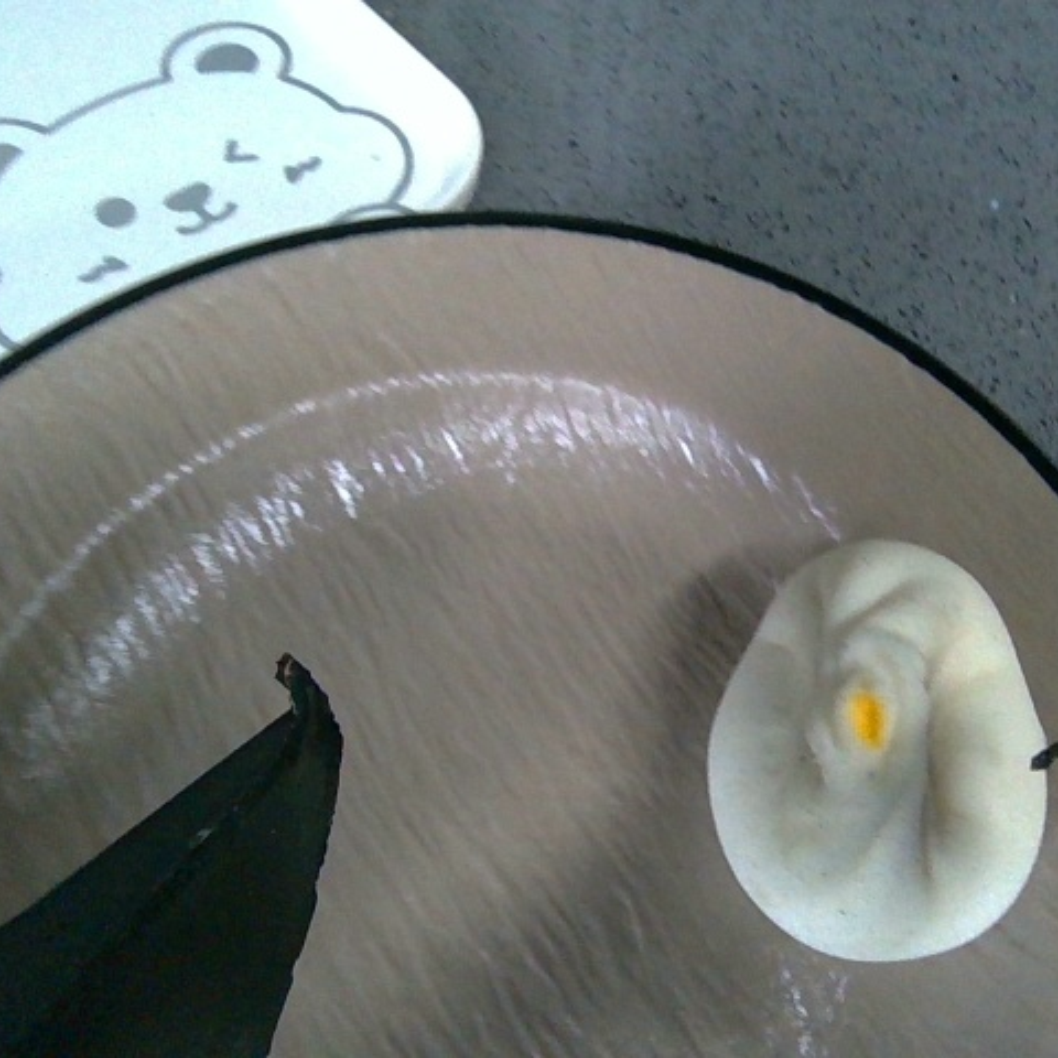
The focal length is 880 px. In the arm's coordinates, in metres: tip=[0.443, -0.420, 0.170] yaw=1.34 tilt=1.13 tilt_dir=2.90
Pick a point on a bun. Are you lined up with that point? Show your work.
Bun: pixel (876, 750)
Spot straight below the gripper: (659, 845)
Offset right in the image ≈ 0.028 m
Offset up in the image ≈ 0.006 m
Image right, in the arm's axes = (cos(yaw), sin(yaw)) = (cos(1.34), sin(1.34)) = (0.229, 0.973)
Image up, in the arm's axes = (-sin(yaw), cos(yaw)) = (-0.973, 0.229)
Move = offset right * image right + offset up * image up = 0.028 * (0.229, 0.973) + 0.006 * (-0.973, 0.229) = (0.001, 0.029) m
Target = tip + move = (0.443, -0.420) + (0.001, 0.029) = (0.444, -0.391) m
Length of the move = sqrt(0.001^2 + 0.029^2) = 0.029 m
Lined up (within 0.02 m)? 0.029 >= 0.02, so no
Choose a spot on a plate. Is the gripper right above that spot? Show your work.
Plate: pixel (466, 574)
Spot straight below the gripper: (659, 845)
Offset right in the image ≈ -0.034 m
Offset up in the image ≈ 0.045 m
Image right, in the arm's axes = (cos(yaw), sin(yaw)) = (cos(1.34), sin(1.34)) = (0.229, 0.973)
Image up, in the arm's axes = (-sin(yaw), cos(yaw)) = (-0.973, 0.229)
Move = offset right * image right + offset up * image up = -0.034 * (0.229, 0.973) + 0.045 * (-0.973, 0.229) = (-0.052, -0.023) m
Target = tip + move = (0.443, -0.420) + (-0.052, -0.023) = (0.391, -0.443) m
Length of the move = sqrt((-0.052)^2 + (-0.023)^2) = 0.057 m
Lined up (within 0.02 m)? 0.057 >= 0.02, so no
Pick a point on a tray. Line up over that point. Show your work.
Tray: pixel (137, 199)
Spot straight below the gripper: (659, 845)
Offset right in the image ≈ -0.134 m
Offset up in the image ≈ 0.162 m
Image right, in the arm's axes = (cos(yaw), sin(yaw)) = (cos(1.34), sin(1.34)) = (0.229, 0.973)
Image up, in the arm's axes = (-sin(yaw), cos(yaw)) = (-0.973, 0.229)
Move = offset right * image right + offset up * image up = -0.134 * (0.229, 0.973) + 0.162 * (-0.973, 0.229) = (-0.188, -0.093) m
Target = tip + move = (0.443, -0.420) + (-0.188, -0.093) = (0.255, -0.513) m
Length of the move = sqrt((-0.188)^2 + (-0.093)^2) = 0.210 m
Lined up already (within 0.02 m)? 0.210 >= 0.02, so no
